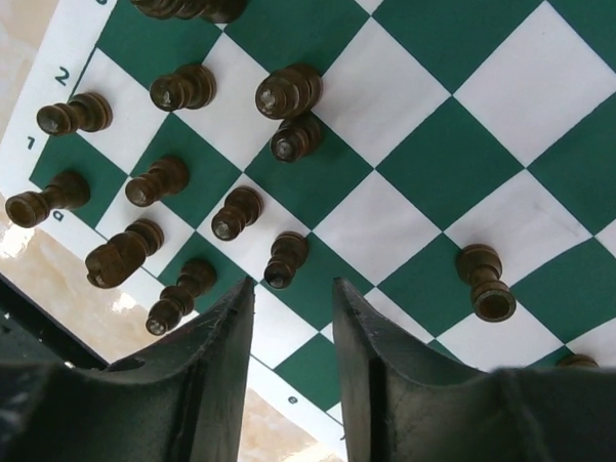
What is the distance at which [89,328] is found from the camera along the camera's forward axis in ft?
0.723

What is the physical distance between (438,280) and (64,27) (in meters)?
0.179

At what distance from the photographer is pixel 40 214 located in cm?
15.6

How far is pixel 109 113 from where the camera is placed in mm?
162

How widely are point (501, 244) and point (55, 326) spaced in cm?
24.3

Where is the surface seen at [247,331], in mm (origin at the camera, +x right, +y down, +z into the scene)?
(-18, 30, 121)

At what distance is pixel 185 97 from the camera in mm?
134

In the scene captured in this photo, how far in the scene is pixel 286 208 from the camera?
166mm

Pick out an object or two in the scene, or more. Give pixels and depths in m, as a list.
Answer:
- dark pawn [285,259]: 0.155 m

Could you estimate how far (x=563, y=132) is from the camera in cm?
13.5

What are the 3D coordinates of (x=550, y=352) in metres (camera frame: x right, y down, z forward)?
(0.104, 0.052, 0.171)

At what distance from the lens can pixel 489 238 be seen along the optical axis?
0.510 feet

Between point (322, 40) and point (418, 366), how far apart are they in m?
0.111

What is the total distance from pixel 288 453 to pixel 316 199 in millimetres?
159

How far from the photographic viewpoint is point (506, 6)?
124 millimetres

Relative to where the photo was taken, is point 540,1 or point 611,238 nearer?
point 540,1

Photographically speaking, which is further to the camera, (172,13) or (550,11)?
(550,11)

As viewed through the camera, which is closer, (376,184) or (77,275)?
(376,184)
